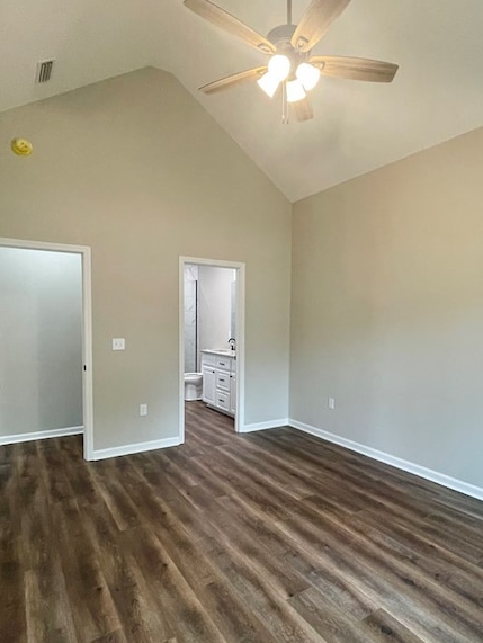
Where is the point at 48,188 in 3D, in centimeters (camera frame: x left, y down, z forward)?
(173, -120, 390)

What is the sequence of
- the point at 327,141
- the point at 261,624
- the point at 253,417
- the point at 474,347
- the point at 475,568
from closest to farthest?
the point at 261,624 → the point at 475,568 → the point at 474,347 → the point at 327,141 → the point at 253,417

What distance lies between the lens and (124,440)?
4191 mm

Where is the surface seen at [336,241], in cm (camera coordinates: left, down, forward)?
(-112, -91, 450)

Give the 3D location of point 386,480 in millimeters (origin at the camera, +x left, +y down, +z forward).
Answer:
(-1334, 1453, 3366)

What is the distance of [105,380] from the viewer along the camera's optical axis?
4110 mm

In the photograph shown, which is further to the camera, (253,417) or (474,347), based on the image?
(253,417)

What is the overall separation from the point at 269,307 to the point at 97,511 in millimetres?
3019

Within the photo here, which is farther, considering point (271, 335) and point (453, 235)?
point (271, 335)

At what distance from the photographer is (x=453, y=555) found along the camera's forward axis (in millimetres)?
2223

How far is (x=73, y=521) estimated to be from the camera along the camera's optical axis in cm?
285

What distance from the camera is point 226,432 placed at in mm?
4880

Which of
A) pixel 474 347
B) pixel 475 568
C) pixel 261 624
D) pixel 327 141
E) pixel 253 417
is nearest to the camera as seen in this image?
pixel 261 624

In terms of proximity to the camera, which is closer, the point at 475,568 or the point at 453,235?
the point at 475,568

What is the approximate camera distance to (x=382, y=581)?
6.67 ft

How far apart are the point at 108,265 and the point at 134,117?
151 centimetres

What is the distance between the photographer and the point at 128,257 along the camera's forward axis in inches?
167

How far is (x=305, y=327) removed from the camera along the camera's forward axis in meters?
4.98

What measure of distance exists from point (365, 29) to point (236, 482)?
3619 mm

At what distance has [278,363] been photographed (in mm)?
5184

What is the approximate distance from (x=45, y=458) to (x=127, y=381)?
1099 mm

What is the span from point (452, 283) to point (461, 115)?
131 centimetres

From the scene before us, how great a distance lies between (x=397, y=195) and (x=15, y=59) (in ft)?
10.4
